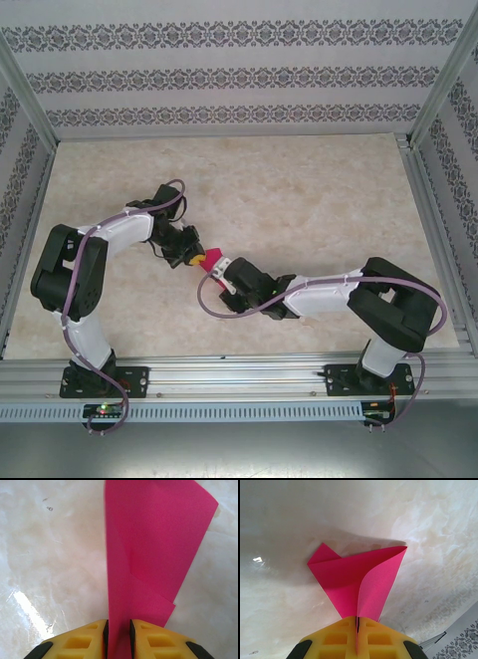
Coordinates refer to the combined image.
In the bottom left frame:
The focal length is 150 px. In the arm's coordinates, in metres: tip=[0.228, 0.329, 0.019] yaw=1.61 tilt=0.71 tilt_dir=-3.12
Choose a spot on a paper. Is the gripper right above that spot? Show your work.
Paper: pixel (156, 536)
Going straight down, the gripper lands at: (119, 626)
Gap right in the image ≈ 0.030 m
Gap up in the image ≈ 0.067 m
Image right, in the arm's axes = (cos(yaw), sin(yaw)) = (cos(1.61), sin(1.61)) = (-0.039, 0.999)
Image up, in the arm's axes = (-sin(yaw), cos(yaw)) = (-0.999, -0.039)
Move = gap right × image right + gap up × image up = 0.030 × (-0.039, 0.999) + 0.067 × (-0.999, -0.039) = (-0.068, 0.027) m
Goal = tip + move = (0.228, 0.329) + (-0.068, 0.027) = (0.160, 0.356) m
Length of the move = √((-0.068)² + 0.027²) = 0.073 m
Lined up (within 0.02 m)? 0.073 ≥ 0.02, so no
